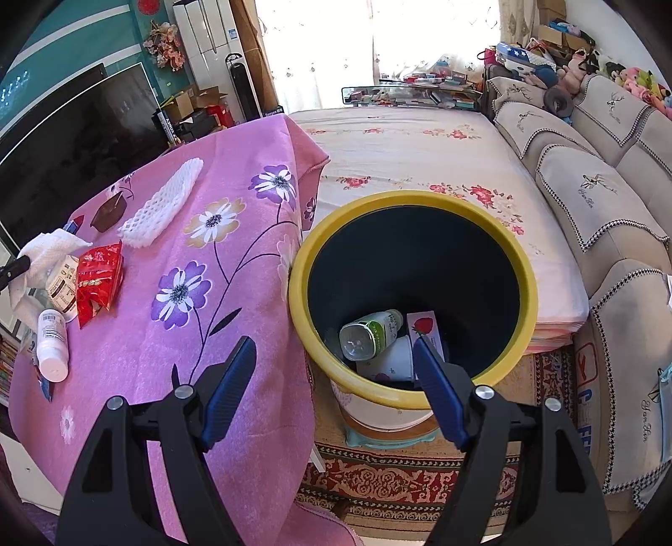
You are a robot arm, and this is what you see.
**Question:** What's the depth of the spot at pixel [444, 305] in this frame?
A: 37.2 cm B: 58.3 cm
**Answer:** A

**Question:** Depth estimate for the spot at pixel [242, 477], please.
A: 14.8 cm B: 10.3 cm
**Answer:** B

**Question:** Distance of the spot at pixel [216, 479] from the lens?
A: 10.2 cm B: 6.4 cm C: 4.1 cm D: 2.6 cm
**Answer:** A

**Question:** Please report the distance between the lens and the spot at pixel [276, 234].
A: 13.5 cm B: 22.0 cm
**Answer:** B

**Question:** the camera and the spot at pixel [393, 100] more than 300 cm apart?
A: Yes B: No
**Answer:** B

**Question:** What's the distance to the spot at pixel [206, 232] from the camera position?
A: 16.2 cm B: 23.2 cm
**Answer:** B

**Question:** Please tell me the depth of the spot at pixel [304, 261] as seen from the camera.
A: 24.6 cm B: 11.3 cm C: 53.6 cm
**Answer:** A

